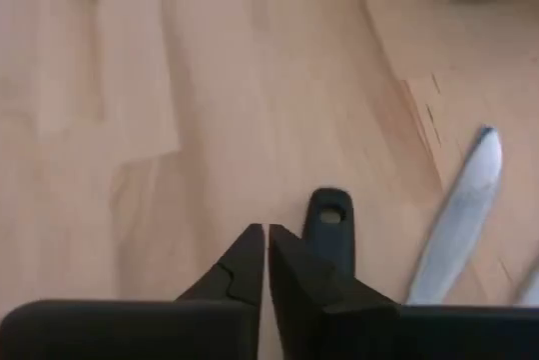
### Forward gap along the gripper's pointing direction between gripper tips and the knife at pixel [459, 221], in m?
~0.056 meters

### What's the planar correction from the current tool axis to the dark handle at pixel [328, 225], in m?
right: 0.036 meters, down: 0.024 meters

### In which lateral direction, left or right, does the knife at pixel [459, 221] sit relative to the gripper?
right

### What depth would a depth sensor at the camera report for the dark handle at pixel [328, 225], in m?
~0.166 meters

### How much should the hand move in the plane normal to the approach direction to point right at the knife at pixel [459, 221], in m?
right: 0.106 meters, down: 0.023 meters

